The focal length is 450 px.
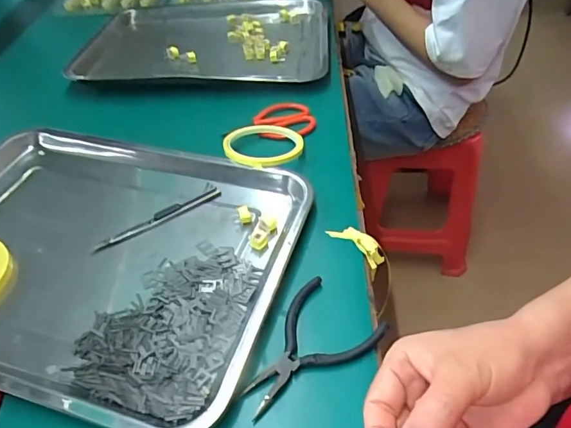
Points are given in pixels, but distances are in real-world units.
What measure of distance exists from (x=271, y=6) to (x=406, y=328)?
37.03 inches

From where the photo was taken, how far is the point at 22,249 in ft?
1.45

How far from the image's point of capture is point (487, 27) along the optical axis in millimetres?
736

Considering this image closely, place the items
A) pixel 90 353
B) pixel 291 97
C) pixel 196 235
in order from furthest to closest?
pixel 291 97 → pixel 196 235 → pixel 90 353

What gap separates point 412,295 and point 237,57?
861mm

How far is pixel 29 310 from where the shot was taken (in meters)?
0.39

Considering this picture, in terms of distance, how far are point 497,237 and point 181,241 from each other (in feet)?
4.50

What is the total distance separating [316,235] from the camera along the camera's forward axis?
0.43 meters

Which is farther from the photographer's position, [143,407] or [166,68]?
[166,68]

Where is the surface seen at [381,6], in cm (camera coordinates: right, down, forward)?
(17.7, -38.3, 84.8)

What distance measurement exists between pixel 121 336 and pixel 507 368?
284 mm

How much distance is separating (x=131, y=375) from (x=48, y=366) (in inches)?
2.82

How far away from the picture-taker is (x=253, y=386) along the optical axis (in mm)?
327

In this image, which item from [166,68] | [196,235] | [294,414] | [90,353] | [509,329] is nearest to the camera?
[509,329]

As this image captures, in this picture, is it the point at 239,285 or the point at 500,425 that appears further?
the point at 239,285

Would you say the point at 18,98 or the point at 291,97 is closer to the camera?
the point at 291,97

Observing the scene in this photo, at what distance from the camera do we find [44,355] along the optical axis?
356 millimetres

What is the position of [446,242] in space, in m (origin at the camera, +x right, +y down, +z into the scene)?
(0.430, 0.076, 1.196)

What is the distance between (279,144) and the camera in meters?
0.56

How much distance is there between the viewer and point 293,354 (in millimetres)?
343

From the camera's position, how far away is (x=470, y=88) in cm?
87.3

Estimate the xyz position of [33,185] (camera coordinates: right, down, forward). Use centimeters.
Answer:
(-28.5, -3.2, 50.9)

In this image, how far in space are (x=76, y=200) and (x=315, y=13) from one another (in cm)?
53.3
